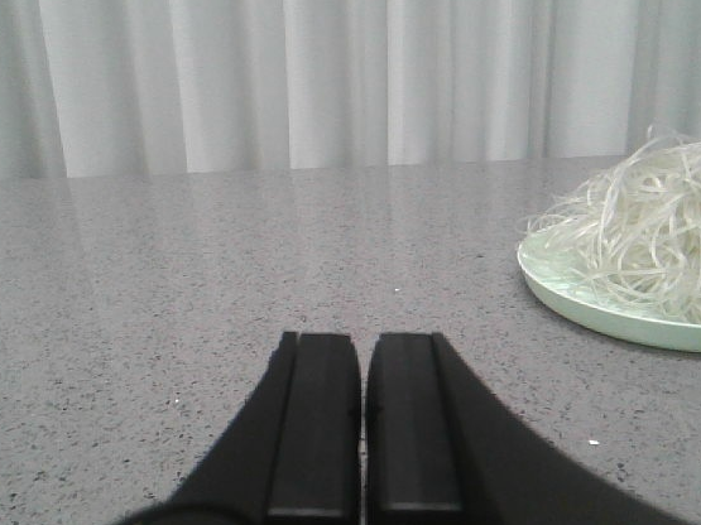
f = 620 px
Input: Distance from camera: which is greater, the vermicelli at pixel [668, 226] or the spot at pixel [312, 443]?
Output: vermicelli at pixel [668, 226]
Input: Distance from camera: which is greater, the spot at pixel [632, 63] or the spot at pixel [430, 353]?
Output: spot at pixel [632, 63]
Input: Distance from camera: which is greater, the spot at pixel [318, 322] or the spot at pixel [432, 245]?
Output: spot at pixel [432, 245]
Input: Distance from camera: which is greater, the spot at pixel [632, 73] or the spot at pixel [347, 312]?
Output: spot at pixel [632, 73]
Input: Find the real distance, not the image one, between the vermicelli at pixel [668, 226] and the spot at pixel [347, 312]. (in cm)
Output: 19.4
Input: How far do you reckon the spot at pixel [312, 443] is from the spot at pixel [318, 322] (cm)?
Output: 29.7
